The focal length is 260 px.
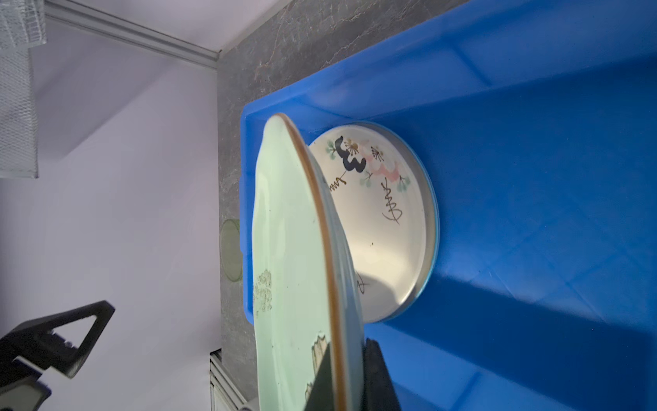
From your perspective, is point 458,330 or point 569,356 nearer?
point 569,356

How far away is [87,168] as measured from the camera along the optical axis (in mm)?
575

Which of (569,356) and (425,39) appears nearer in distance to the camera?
(425,39)

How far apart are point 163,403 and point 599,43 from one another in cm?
96.8

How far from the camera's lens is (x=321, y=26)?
359 mm

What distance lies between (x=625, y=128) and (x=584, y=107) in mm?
25

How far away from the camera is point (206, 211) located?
71.9cm

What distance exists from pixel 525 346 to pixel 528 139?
0.146 metres

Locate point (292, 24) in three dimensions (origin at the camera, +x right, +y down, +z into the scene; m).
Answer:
(-0.053, -0.259, 0.408)

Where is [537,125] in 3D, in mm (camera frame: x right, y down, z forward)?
(151, -54, 177)

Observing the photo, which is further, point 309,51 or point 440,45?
point 309,51

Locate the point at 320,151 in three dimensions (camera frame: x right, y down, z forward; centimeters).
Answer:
(-0.8, -6.1, 31.7)

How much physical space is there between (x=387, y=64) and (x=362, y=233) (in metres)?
0.162

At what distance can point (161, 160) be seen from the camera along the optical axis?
2.131ft

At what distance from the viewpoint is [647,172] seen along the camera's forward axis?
138 millimetres

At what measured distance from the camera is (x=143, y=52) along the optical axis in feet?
2.004

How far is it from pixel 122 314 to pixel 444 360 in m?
0.696

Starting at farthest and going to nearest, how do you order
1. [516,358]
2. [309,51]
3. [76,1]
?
1. [76,1]
2. [309,51]
3. [516,358]

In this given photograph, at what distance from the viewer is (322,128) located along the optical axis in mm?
339

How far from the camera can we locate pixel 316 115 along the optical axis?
29.0 cm

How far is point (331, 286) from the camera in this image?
0.249 ft

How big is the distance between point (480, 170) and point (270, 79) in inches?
15.09

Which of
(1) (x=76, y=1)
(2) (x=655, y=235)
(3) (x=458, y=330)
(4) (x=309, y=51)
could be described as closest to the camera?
(2) (x=655, y=235)
